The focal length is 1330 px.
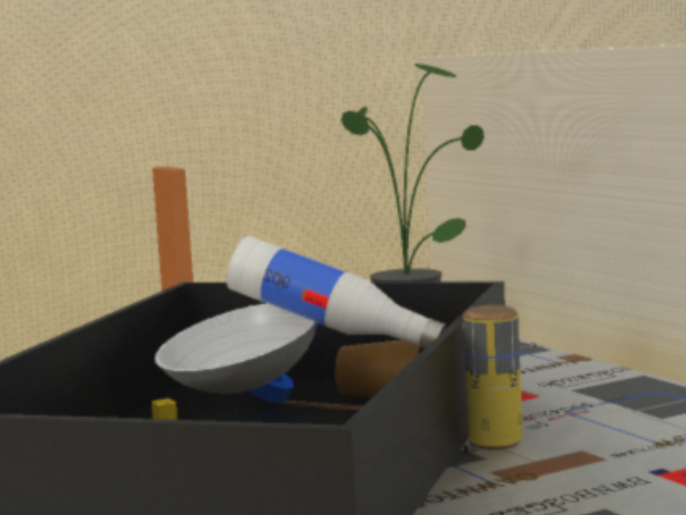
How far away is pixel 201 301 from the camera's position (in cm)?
162.2

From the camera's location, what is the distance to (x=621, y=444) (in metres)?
1.278

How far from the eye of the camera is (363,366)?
142.8cm

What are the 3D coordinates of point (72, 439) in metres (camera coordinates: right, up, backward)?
(-0.208, -0.140, -1.021)

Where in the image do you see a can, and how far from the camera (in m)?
[493, 377], 1.268 m

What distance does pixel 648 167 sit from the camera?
164.8 centimetres

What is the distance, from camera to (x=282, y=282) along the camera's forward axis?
1366mm

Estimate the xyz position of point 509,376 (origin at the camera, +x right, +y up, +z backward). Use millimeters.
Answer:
(160, -114, -1272)

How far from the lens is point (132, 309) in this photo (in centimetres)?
148.3

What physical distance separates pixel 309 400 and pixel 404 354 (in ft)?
0.472

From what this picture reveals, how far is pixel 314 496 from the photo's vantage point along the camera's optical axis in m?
0.967

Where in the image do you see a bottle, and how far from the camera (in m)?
[323,293], 1.353 m

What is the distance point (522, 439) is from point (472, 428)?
0.051 m

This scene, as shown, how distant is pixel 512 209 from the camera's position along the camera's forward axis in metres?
1.915

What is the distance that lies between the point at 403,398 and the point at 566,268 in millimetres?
783

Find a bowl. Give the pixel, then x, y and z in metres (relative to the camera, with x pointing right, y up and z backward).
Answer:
(236, 344), at (-0.119, -0.098, -1.487)

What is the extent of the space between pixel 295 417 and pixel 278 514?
0.449 m
